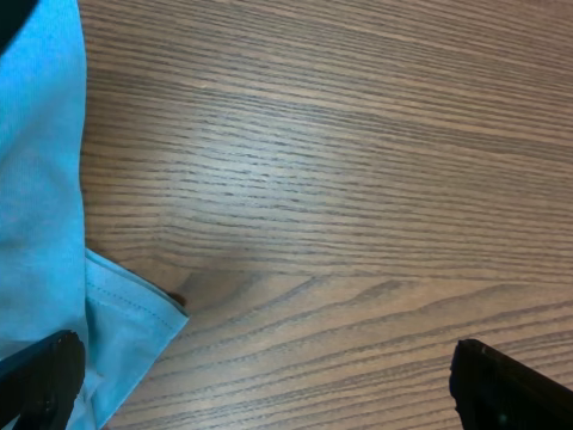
L/R offset from the gripper to the light-blue garment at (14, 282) ... 0.106 m left
forward reach from fingertips to the light-blue garment ... 0.061 m
